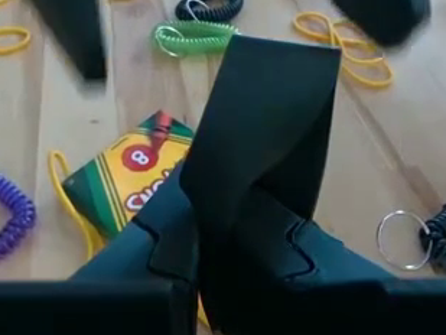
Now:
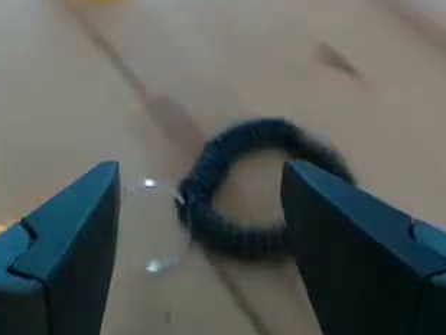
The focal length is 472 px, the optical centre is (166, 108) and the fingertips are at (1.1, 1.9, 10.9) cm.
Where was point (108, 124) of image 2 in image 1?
[372, 170]
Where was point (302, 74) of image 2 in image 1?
out of view
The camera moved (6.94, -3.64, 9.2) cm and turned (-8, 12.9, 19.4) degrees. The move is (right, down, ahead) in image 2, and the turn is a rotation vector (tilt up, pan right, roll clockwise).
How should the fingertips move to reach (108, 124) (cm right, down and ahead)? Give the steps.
Match in image 1: (372, 170)
Lens distortion: small
Corrected for the turn = (372, 170) rotated by (8, -12.9, -19.4) degrees = (254, 53)
Shift in x = 254 - 108 = 146 px
Pixels from centre = 254 - 166 = 88 px
Depth = (focal length * move right - pixels from centre * move ahead) / shift = (472 * 6.94 - 88 * 9.2) / 146 = (3275.68 - 809.6) / 146 = 2466.08 / 146 = 16.9 cm
Right of the camera = (x - centre x) * depth / focal length = (108 - 166) * 16.9 / 472 = -2.1 cm
Down from the camera = (y - centre y) * depth / focal length = (124 - 108) * 16.9 / 472 = 0.6 cm
From the fingertips = (right, down, depth) - fingertips = (-2.1, 0.6, 16.9) - (1.1, 1.9, 10.9) = (-3.2, -1.3, 6.0) cm
Between the fingers? no
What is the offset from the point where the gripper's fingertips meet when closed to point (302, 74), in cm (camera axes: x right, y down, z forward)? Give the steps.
Match in image 1: out of view, so can't triangulate
Estimated depth ≈ 17.7 cm
Right of the camera = (x - centre x) * depth / focal length = (302 - 166) * 17.7 / 472 = 5.1 cm
Down from the camera = (y - centre y) * depth / focal length = (74 - 108) * 17.7 / 472 = -1.3 cm
From the fingertips = (right, down, depth) - fingertips = (5.1, -1.3, 17.7) - (1.1, 1.9, 10.9) = (4.0, -3.2, 6.8) cm
Between the fingers? no
